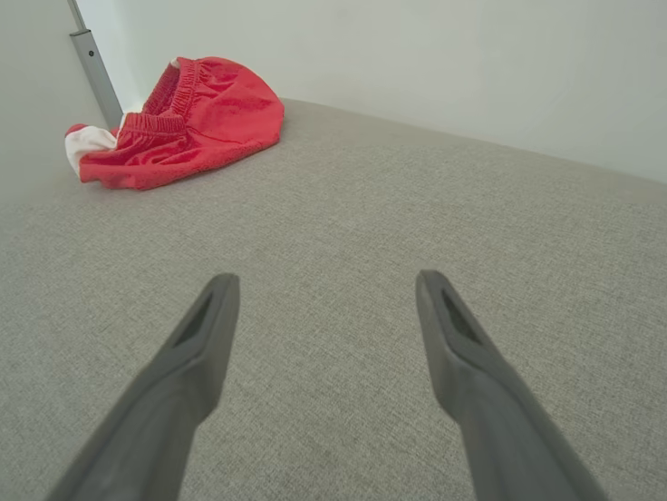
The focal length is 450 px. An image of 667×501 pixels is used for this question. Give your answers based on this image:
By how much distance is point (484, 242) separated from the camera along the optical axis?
0.885 ft

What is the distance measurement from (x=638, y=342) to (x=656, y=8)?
37.3 centimetres

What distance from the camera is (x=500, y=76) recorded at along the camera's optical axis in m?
0.53

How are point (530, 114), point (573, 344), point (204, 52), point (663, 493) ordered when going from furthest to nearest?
1. point (204, 52)
2. point (530, 114)
3. point (573, 344)
4. point (663, 493)

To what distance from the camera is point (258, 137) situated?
42.3 cm

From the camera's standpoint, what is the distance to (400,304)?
23.6cm

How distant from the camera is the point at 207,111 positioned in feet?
1.44

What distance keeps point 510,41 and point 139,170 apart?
1.374 feet

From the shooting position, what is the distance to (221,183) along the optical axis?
1.220ft

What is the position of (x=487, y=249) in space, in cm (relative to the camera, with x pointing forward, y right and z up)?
(26.3, 9.2, 0.1)

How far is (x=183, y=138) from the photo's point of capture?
413 millimetres

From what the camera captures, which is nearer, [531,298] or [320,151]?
[531,298]

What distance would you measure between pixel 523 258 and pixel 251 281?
16.0 cm

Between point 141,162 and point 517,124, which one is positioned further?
point 517,124

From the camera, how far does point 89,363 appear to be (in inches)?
9.67

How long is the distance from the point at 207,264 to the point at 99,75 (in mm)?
938

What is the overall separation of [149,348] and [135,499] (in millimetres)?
200

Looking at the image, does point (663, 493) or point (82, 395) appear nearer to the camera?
point (663, 493)

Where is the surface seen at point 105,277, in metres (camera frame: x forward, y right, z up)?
(0.298, -0.152, -0.018)

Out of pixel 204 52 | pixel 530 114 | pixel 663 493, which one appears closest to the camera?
pixel 663 493

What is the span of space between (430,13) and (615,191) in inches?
13.91

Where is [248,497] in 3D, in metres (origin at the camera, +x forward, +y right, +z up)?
(0.175, -0.034, -0.100)

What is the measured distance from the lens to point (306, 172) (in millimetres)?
367
